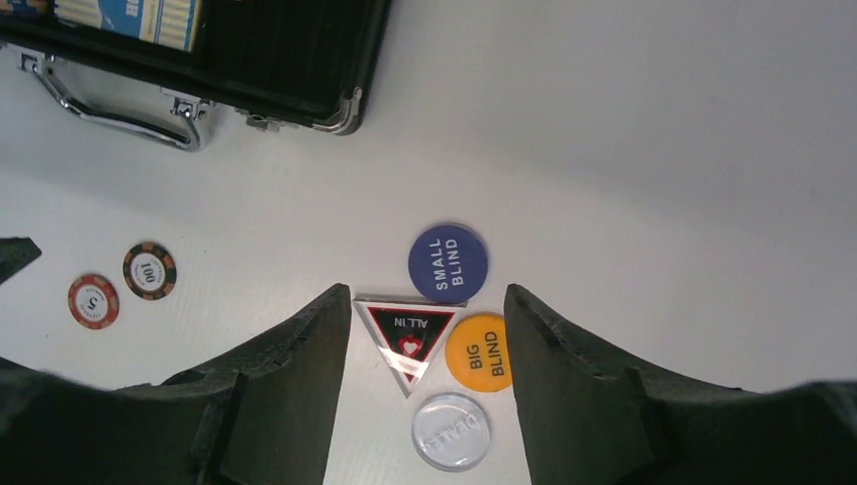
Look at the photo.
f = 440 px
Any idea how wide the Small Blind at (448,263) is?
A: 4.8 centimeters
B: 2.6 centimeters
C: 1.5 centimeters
A
